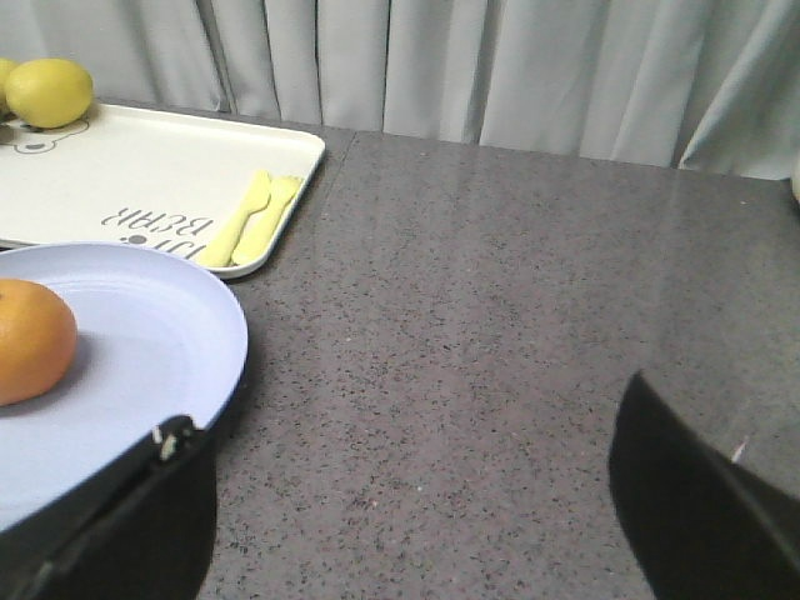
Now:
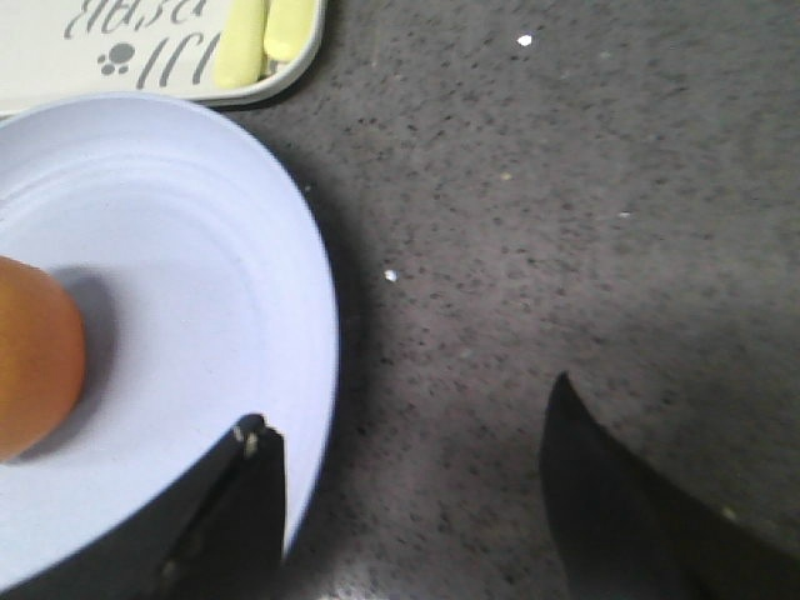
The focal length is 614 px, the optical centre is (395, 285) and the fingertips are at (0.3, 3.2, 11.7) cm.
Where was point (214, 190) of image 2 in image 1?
[179, 307]
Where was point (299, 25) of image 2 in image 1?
[254, 252]
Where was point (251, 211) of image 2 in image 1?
[202, 319]
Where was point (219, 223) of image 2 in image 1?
[176, 324]
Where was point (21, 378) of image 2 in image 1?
[35, 355]
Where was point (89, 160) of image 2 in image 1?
[98, 279]
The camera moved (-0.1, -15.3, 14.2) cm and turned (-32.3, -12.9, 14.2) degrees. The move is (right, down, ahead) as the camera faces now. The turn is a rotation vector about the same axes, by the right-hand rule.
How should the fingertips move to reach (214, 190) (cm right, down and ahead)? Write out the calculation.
Same point in image 1: (179, 307)
Lens distortion: small
With the camera's turn undone = (179, 307) rotated by (32.3, 12.9, -14.2) degrees = (277, -18)
Parallax in y = -18 - 190 = -208 px
Pixels from centre = -18 - 285 = -303 px
Depth = (focal length × move down - pixels from centre × move ahead) / parallax = (614 × (-15.3) - (-303) × 14.2) / (-208) = (-9394.2 - (-4302.6)) / (-208) = -5091.6 / (-208) = 24.5 cm
Right of the camera = (x - centre x) × depth / focal length = (214 - 395) × 24.5 / 614 = -7.2 cm
Down from the camera = (y - centre y) × depth / focal length = (190 - 285) × 24.5 / 614 = -3.8 cm
From the fingertips = (right, down, depth) - fingertips = (-7.2, -3.8, 24.5) - (0.3, 3.2, 11.7) = (-7.5, -7.0, 12.8) cm
Is that point where the fingertips would close? no
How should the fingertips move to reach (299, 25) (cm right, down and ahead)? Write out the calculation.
Same point in image 1: (254, 252)
Lens distortion: small
With the camera's turn undone = (254, 252) rotated by (32.3, 12.9, -14.2) degrees = (330, -113)
Parallax in y = -113 - 25 = -138 px
Pixels from centre = -113 - 285 = -398 px
Depth = (focal length × move down - pixels from centre × move ahead) / parallax = (614 × (-15.3) - (-398) × 14.2) / (-138) = (-9394.2 - (-5651.6)) / (-138) = -3742.6 / (-138) = 27.1 cm
Right of the camera = (x - centre x) × depth / focal length = (299 - 395) × 27.1 / 614 = -4.2 cm
Down from the camera = (y - centre y) × depth / focal length = (25 - 285) × 27.1 / 614 = -11.5 cm
From the fingertips = (right, down, depth) - fingertips = (-4.2, -11.5, 27.1) - (0.3, 3.2, 11.7) = (-4.5, -14.7, 15.4) cm
Is that point where the fingertips would close? no
